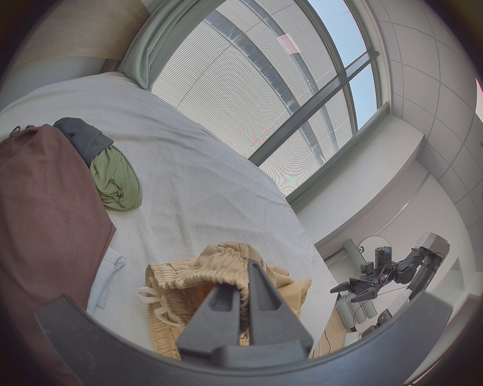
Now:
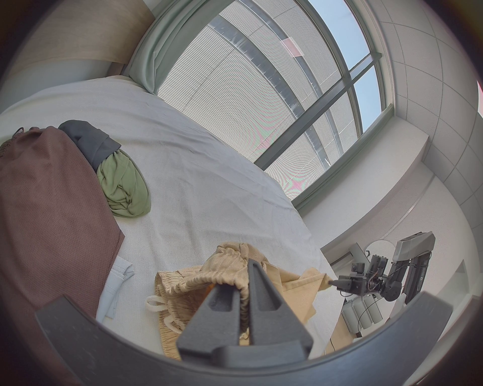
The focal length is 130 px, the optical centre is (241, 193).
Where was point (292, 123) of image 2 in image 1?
[288, 119]
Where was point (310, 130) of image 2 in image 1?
[306, 127]
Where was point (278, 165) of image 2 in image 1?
[272, 161]
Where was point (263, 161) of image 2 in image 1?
[257, 157]
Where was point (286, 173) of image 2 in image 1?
[280, 169]
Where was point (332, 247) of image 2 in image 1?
[326, 243]
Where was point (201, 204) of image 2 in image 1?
[192, 199]
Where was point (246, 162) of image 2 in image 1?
[240, 158]
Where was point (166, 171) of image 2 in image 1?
[158, 166]
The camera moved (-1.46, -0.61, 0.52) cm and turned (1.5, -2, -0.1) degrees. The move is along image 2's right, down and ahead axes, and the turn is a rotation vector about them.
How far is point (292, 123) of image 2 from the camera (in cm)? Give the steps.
Same point in image 1: (288, 119)
Lens distortion: too large to triangulate
Estimated depth ≈ 133.8 cm
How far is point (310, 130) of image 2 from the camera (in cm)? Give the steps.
Same point in image 1: (306, 127)
Lens distortion: too large to triangulate
Estimated depth ≈ 133.3 cm
